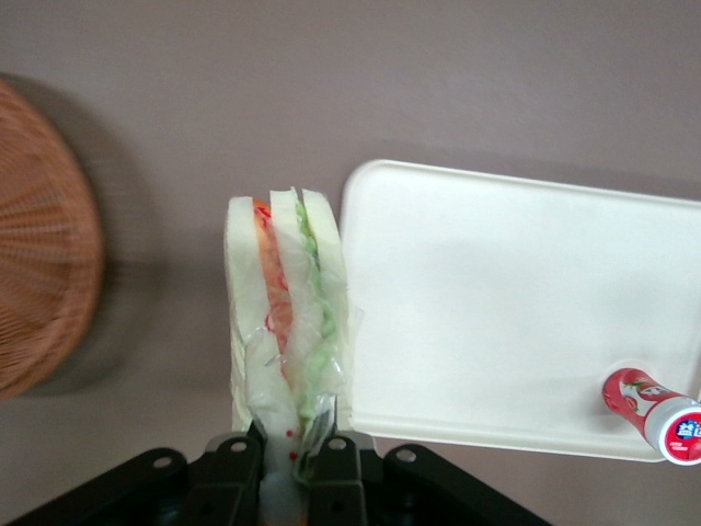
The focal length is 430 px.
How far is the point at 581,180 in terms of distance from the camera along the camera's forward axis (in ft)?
1.266

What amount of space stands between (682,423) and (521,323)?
146 mm

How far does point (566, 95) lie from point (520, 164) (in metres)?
0.070

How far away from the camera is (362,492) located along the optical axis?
8.9 centimetres

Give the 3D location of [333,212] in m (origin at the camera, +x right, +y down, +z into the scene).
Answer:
(-0.018, -0.052, 0.389)

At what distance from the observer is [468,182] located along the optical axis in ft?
1.253

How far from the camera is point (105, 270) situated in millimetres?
394

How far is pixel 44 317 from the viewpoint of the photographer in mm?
387

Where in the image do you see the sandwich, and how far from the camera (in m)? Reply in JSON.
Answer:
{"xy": [287, 324], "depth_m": 0.147}

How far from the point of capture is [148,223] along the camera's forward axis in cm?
38.6

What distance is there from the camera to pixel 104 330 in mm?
406

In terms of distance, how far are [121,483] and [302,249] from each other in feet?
0.320

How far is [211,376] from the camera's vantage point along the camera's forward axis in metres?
0.418

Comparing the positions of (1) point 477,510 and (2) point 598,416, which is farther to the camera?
(2) point 598,416

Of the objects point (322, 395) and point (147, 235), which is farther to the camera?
point (147, 235)

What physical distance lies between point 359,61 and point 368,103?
3.5 centimetres

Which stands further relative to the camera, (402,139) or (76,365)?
(76,365)

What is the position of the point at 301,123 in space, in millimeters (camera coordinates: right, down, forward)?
(-45, -128, 373)
